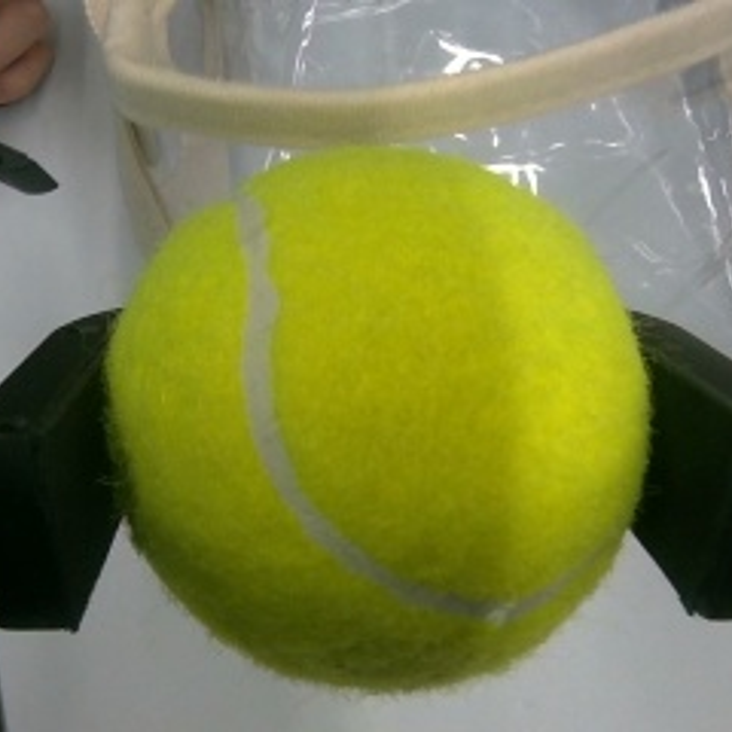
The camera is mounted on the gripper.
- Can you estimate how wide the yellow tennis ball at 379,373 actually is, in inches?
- 2.4 inches
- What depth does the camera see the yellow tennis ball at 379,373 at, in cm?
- 6.8 centimeters
